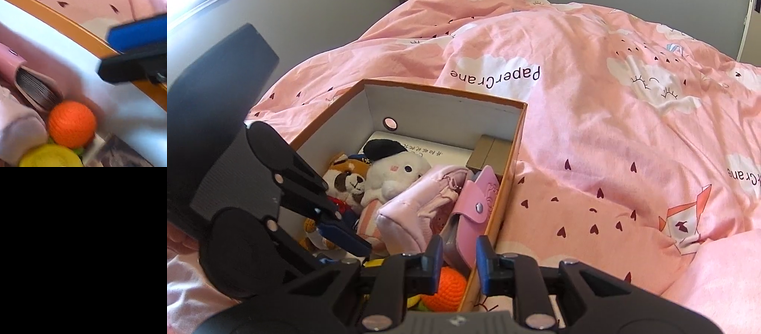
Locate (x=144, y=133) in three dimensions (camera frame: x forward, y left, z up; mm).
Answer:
(193, -53, -41)

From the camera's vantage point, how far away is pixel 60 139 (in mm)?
194

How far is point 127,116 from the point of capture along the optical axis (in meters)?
0.194

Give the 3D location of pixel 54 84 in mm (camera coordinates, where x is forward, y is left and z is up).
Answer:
(186, 23, 0)

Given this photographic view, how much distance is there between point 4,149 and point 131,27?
11.1 centimetres

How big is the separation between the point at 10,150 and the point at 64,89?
9.0cm

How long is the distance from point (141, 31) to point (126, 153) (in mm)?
124

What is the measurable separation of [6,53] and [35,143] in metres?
0.080

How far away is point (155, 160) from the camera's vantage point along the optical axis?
20.9cm

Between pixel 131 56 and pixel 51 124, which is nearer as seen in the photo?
pixel 131 56

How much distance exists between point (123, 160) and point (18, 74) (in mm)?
122

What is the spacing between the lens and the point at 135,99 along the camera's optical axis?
175 mm

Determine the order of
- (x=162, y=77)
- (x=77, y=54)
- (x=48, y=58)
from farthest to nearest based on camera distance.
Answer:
(x=48, y=58) → (x=77, y=54) → (x=162, y=77)

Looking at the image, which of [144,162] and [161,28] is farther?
[144,162]

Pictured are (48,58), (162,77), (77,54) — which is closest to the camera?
(162,77)

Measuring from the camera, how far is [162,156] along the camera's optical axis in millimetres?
196

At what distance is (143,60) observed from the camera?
0.377ft

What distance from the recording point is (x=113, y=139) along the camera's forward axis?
8.66 inches

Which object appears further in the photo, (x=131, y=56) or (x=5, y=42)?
(x=5, y=42)

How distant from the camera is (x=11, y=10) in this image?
0.617 feet

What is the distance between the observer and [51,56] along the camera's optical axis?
200 mm

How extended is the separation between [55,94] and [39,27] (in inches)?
2.29

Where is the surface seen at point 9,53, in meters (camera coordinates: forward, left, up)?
(0.191, 0.061, 0.027)
